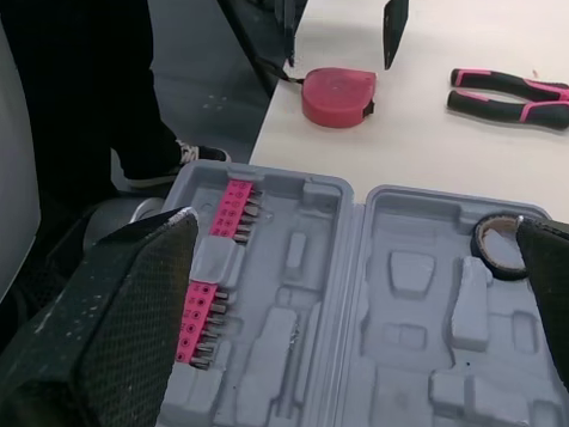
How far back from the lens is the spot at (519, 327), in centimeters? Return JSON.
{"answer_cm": 24.9}
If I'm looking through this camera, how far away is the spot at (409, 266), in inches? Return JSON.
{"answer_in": 11.0}
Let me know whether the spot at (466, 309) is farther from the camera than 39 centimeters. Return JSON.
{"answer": false}
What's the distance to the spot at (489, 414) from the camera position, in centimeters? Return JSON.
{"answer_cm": 22.2}
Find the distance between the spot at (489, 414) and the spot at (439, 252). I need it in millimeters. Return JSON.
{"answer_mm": 95}
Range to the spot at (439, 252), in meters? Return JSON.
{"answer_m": 0.283}
